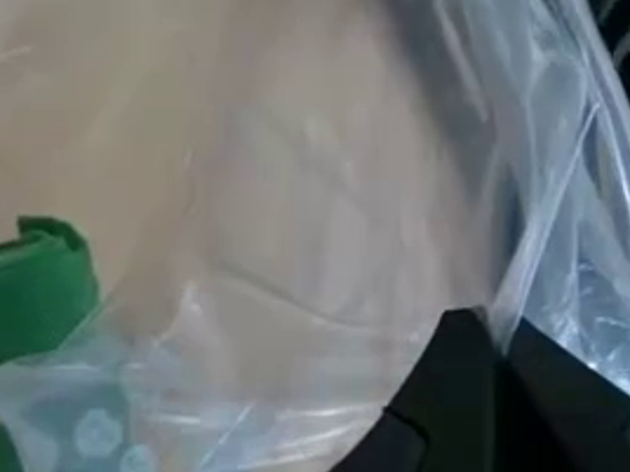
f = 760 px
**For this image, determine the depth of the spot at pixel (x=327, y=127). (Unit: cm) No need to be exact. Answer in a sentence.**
It's roughly 52 centimeters from the lens.

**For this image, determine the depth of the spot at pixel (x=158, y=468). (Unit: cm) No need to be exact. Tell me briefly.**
Somewhere near 31 centimeters.

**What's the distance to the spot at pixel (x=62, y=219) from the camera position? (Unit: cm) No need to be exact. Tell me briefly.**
Close to 29 centimeters.

